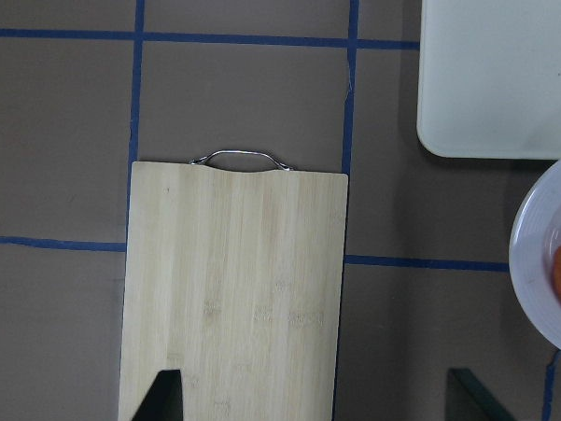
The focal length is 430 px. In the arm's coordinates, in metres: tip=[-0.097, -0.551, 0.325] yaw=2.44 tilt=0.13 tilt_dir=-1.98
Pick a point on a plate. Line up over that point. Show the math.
Plate: pixel (542, 226)
Spot straight below the gripper: (302, 279)
Offset right in the picture ≈ 0.253 m
Offset up in the picture ≈ 0.054 m
Picture right, in the arm's axes = (cos(yaw), sin(yaw)) = (cos(2.44), sin(2.44)) = (-0.764, 0.645)
Picture up, in the arm's axes = (-sin(yaw), cos(yaw)) = (-0.645, -0.764)
Move = offset right × picture right + offset up × picture up = 0.253 × (-0.764, 0.645) + 0.054 × (-0.645, -0.764) = (-0.228, 0.122) m
Goal = tip + move = (-0.097, -0.551) + (-0.228, 0.122) = (-0.325, -0.429) m
Distance to move = √((-0.228)² + 0.122²) = 0.259 m
Lined up to begin with (within 0.02 m)? 0.259 ≥ 0.02, so no
